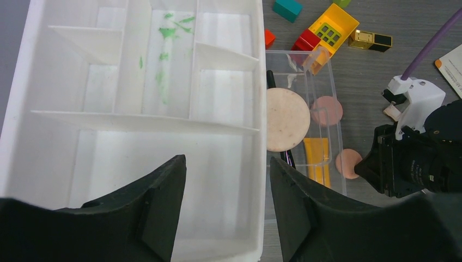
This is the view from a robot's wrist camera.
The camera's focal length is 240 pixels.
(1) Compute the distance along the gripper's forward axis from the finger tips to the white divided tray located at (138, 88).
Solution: roughly 7.3 centimetres
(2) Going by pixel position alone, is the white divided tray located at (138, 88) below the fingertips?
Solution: no
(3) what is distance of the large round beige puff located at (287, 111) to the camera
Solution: roughly 32.2 centimetres
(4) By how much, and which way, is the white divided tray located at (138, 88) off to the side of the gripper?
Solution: left by 7.6 centimetres
